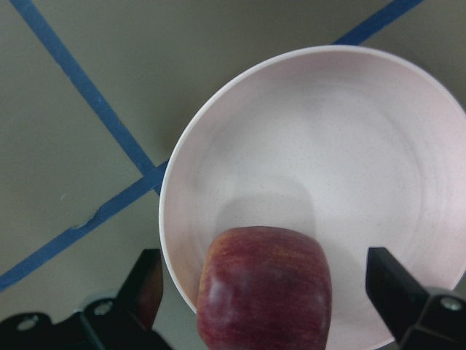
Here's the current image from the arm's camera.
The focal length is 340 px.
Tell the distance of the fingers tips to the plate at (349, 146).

3.9 inches

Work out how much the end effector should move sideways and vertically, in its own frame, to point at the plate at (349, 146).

right: 2.2 inches / up: 1.7 inches

